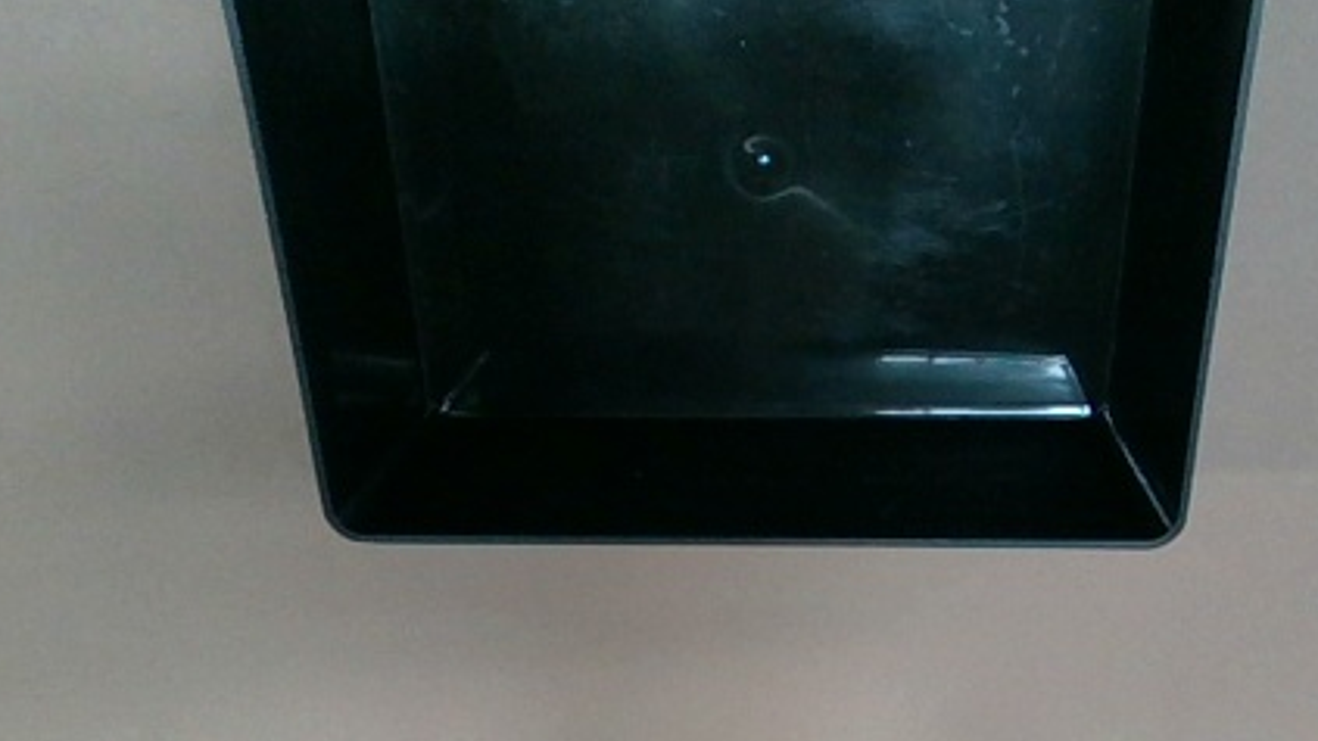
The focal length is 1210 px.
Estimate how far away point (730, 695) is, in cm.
60.8
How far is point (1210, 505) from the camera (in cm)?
55.1
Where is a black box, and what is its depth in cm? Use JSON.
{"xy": [736, 509], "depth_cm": 47.4}
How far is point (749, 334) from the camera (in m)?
0.53
